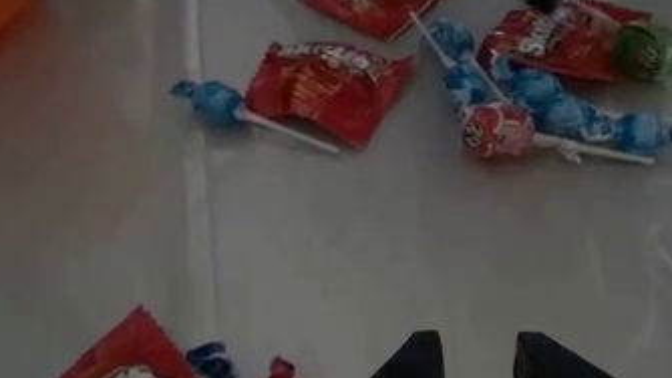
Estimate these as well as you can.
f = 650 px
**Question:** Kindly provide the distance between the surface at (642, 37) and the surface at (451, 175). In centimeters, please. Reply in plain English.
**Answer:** The estimated distance from the surface at (451, 175) to the surface at (642, 37) is 12.4 centimeters.

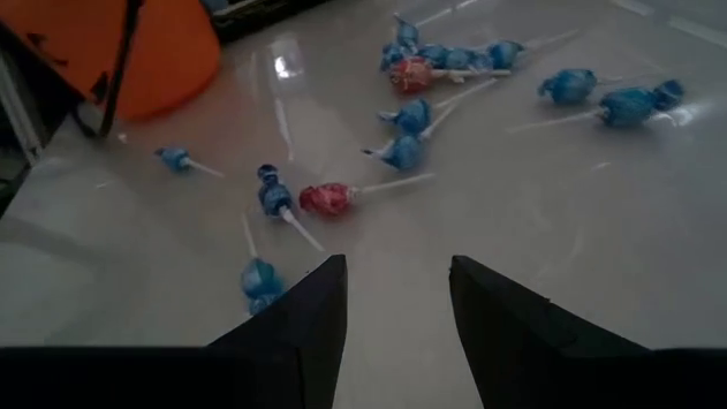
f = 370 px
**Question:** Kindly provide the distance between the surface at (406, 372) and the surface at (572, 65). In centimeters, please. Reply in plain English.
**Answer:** The estimated distance from the surface at (572, 65) to the surface at (406, 372) is 23.9 centimeters.

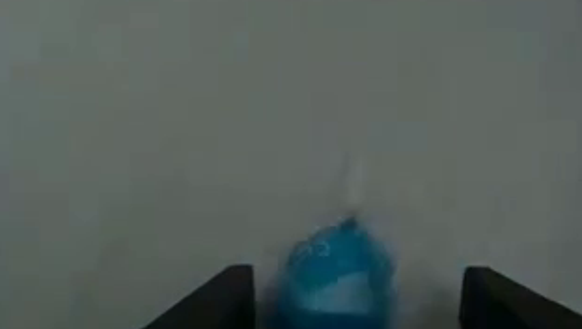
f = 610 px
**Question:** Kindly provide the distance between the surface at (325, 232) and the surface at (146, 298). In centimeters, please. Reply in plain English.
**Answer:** The estimated distance from the surface at (146, 298) to the surface at (325, 232) is 3.5 centimeters.

